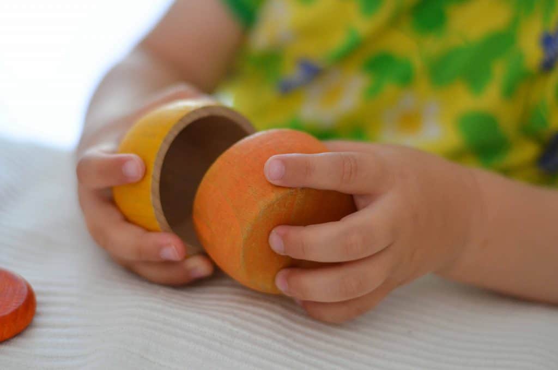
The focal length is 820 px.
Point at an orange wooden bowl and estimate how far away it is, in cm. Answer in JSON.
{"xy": [258, 207], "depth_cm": 30.5}
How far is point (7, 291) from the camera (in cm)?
32.0
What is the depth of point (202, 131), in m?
0.38
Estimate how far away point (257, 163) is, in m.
0.31
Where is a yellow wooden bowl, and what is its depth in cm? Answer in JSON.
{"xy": [176, 162], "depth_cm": 37.7}
